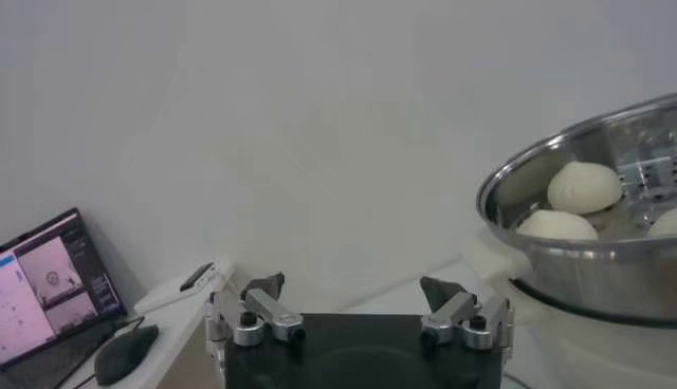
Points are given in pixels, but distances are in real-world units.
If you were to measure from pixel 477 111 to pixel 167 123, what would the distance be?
1.927 ft

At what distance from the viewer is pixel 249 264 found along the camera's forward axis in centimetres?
74.2

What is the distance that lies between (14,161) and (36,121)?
107 millimetres

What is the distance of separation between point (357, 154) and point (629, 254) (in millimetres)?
476

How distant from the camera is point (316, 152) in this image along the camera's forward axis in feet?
2.197

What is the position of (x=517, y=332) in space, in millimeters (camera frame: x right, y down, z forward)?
(248, 191, 482)

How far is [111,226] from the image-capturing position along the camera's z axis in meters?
0.743

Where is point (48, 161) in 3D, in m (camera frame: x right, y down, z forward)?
(-0.606, -0.072, 0.714)

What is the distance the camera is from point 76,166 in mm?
713

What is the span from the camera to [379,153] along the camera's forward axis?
662 mm

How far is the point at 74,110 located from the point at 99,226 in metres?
0.244

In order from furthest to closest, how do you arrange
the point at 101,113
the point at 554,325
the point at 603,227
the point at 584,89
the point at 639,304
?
1. the point at 101,113
2. the point at 584,89
3. the point at 603,227
4. the point at 554,325
5. the point at 639,304

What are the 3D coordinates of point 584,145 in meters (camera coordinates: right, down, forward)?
(0.309, -0.064, 0.435)

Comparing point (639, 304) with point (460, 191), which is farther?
point (460, 191)

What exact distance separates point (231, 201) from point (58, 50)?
0.429 meters

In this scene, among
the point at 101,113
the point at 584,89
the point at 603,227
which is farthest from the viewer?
the point at 101,113

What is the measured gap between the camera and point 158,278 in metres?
0.767

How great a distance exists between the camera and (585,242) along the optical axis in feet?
0.835

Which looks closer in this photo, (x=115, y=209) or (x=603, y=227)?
(x=603, y=227)

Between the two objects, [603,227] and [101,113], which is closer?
[603,227]

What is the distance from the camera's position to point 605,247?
0.799ft

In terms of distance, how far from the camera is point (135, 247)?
29.59 inches

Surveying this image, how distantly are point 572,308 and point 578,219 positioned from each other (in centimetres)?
9.7
